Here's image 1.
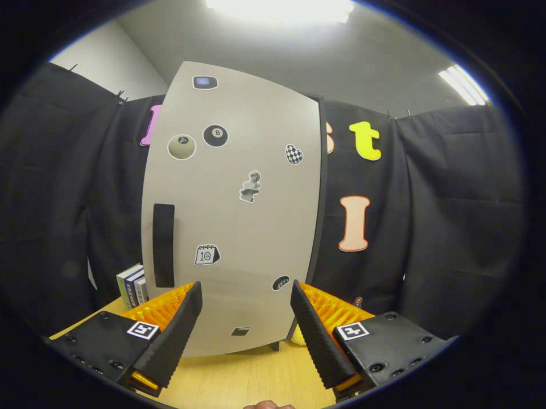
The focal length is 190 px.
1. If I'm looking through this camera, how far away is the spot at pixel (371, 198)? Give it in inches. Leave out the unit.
34.4
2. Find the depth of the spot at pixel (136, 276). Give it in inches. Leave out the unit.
18.8
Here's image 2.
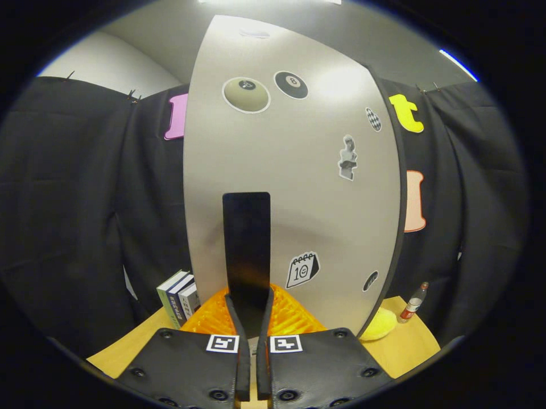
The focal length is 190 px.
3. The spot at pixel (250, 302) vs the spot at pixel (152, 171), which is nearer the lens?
spot at pixel (250, 302)
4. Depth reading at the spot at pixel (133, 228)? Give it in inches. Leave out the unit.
27.3
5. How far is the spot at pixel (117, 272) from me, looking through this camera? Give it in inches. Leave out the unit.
24.1
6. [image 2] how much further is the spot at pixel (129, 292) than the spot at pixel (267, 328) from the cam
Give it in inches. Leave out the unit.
22.6
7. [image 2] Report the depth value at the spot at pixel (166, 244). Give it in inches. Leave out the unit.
27.4
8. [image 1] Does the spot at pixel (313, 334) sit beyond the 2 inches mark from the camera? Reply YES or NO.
YES.
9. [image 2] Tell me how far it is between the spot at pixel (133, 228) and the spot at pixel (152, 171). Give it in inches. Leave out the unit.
12.8
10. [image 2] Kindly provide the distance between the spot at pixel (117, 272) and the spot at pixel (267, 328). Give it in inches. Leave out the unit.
38.0
